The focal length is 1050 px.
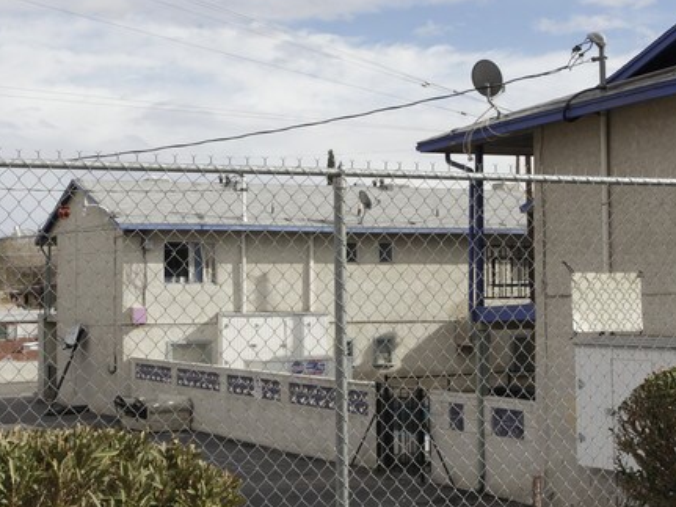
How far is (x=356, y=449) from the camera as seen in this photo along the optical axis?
61.3 ft

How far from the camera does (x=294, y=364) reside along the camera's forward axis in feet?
85.4

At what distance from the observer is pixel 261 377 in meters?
21.6

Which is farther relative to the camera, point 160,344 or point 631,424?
point 160,344

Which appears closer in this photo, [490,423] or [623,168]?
[623,168]

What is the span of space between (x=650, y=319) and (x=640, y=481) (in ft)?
24.8

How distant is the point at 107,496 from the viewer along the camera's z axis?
323 centimetres

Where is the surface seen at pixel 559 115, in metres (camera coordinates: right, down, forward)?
(2.73, -1.70, 13.28)

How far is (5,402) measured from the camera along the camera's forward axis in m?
30.0

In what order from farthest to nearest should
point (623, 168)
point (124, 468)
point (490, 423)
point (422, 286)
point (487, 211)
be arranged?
point (422, 286) → point (487, 211) → point (490, 423) → point (623, 168) → point (124, 468)

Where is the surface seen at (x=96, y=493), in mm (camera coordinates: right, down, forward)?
(-747, 743, 3208)

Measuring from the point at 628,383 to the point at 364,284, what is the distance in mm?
16795

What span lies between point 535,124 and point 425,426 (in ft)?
18.9

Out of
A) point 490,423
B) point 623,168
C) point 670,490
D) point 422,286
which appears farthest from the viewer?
point 422,286

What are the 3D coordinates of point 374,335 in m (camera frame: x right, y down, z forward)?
(1.03, 2.34, 30.31)

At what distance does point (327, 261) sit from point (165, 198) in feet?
16.3

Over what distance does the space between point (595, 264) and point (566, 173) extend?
123 cm

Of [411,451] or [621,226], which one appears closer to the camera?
[621,226]

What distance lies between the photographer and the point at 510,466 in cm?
1465

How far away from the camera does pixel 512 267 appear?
1715cm

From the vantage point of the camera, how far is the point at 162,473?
333 centimetres

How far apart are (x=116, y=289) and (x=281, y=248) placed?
463cm

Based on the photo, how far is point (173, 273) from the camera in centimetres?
2758
